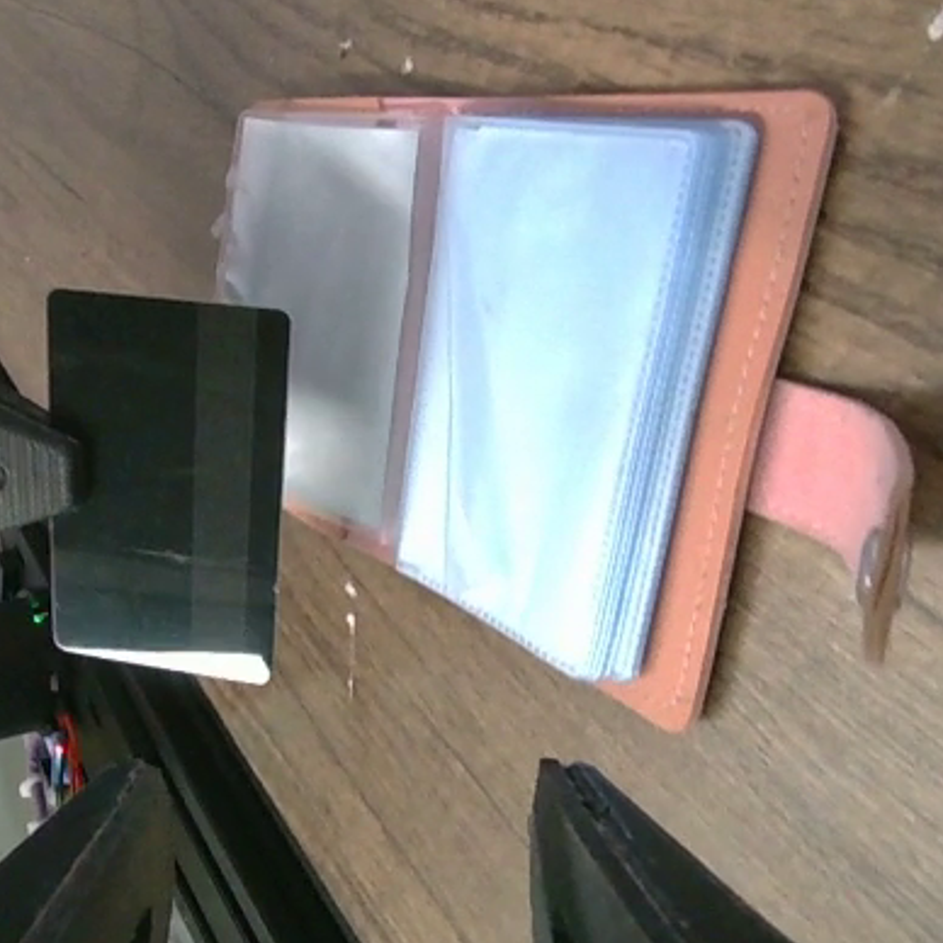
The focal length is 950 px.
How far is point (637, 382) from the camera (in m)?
0.157
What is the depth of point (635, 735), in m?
0.178
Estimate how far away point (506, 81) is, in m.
0.188
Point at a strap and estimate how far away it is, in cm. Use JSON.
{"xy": [834, 462], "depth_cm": 13.9}
